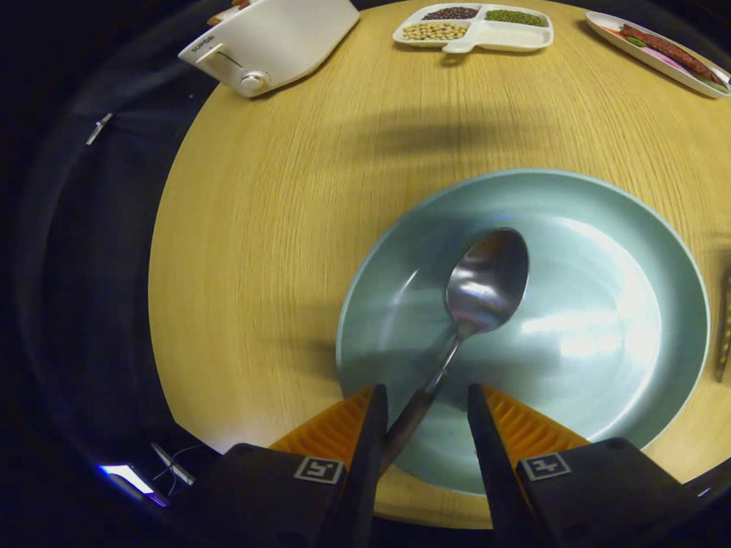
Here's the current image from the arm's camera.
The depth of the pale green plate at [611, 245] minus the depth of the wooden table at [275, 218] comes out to -11 cm.
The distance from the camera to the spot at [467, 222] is 14 cm.
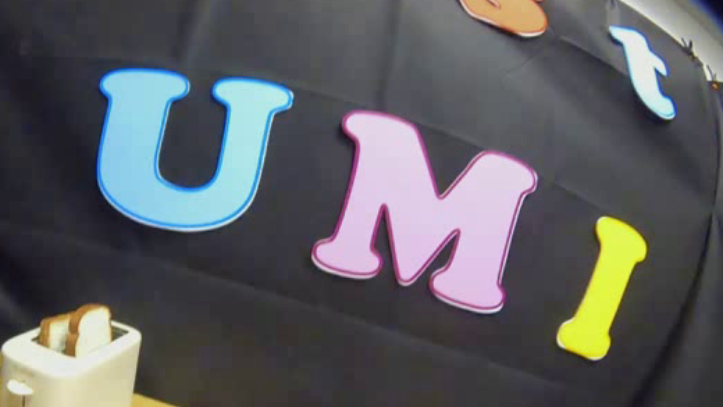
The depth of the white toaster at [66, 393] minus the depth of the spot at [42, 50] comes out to -29 cm.
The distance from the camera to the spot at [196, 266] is 70 cm.
